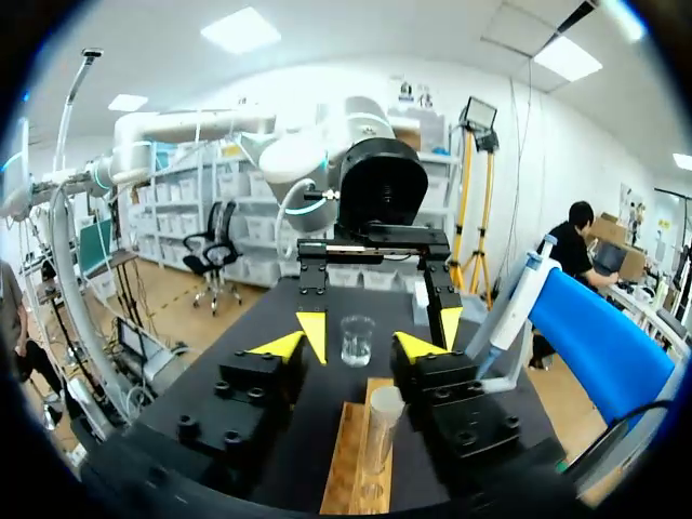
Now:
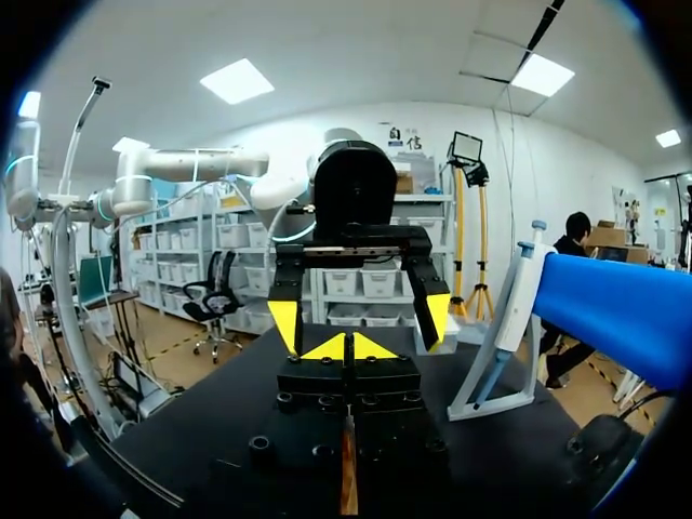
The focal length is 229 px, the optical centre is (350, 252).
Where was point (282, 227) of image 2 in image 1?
[294, 200]
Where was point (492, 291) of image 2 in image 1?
[489, 260]
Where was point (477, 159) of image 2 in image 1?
[489, 127]
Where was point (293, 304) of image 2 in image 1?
[321, 315]
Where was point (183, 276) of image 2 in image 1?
[182, 227]
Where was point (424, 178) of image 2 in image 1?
[432, 137]
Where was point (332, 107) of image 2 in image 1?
[342, 58]
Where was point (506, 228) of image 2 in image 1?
[510, 199]
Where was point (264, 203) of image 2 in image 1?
[275, 178]
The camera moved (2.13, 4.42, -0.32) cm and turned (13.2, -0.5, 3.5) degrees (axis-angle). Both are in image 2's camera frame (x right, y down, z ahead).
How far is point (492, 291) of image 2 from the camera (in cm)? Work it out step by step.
Same point in image 1: (489, 260)
Lens distortion: too large to triangulate
Depth ≈ 209.6 cm
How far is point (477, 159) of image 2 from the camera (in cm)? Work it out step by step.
Same point in image 1: (489, 127)
Lens distortion: too large to triangulate
Depth ≈ 152.1 cm
